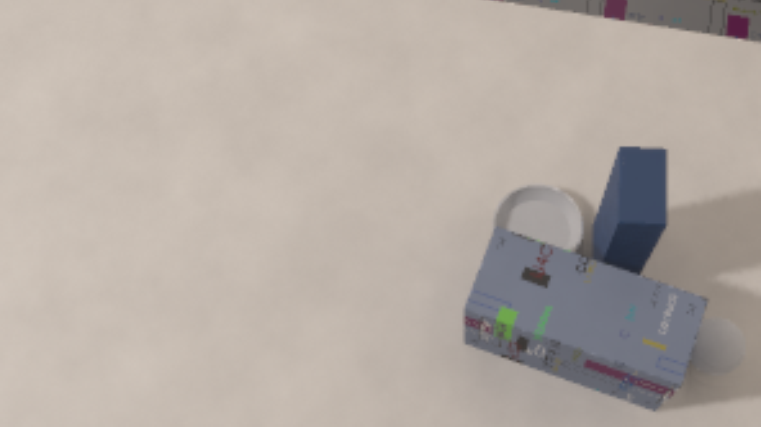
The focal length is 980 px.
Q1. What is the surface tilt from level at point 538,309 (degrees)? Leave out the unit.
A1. 0

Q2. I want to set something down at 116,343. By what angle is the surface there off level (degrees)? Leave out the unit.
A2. 0

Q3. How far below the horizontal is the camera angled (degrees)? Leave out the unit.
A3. 68

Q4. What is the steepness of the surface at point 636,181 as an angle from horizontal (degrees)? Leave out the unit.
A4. 0

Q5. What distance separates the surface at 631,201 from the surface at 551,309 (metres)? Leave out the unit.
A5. 0.090

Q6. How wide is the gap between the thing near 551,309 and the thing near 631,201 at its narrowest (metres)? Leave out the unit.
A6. 0.011

